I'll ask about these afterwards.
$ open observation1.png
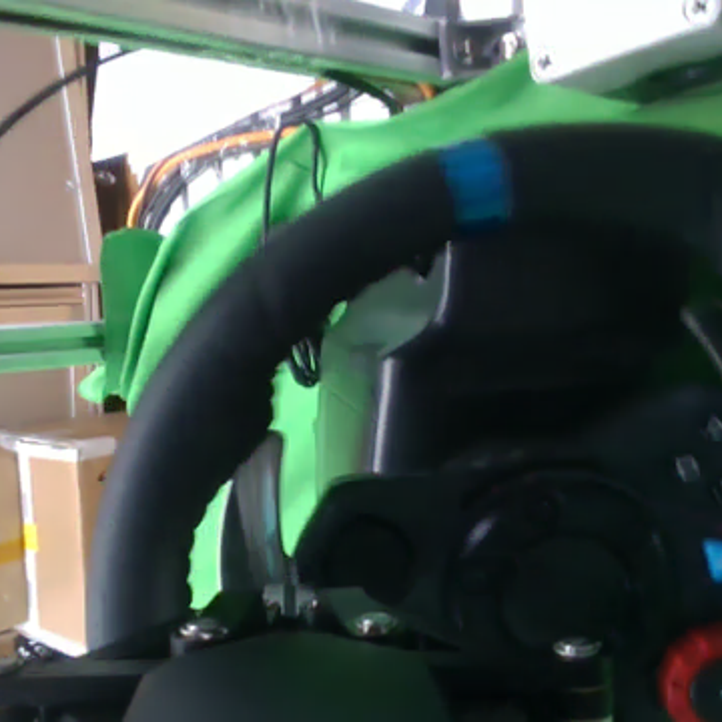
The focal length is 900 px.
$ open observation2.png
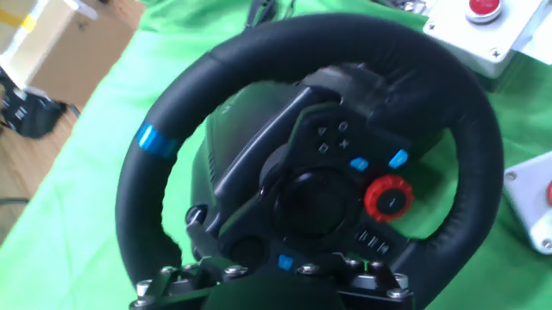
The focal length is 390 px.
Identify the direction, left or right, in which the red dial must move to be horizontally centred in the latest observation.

Left

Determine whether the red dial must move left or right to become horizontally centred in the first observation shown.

Left

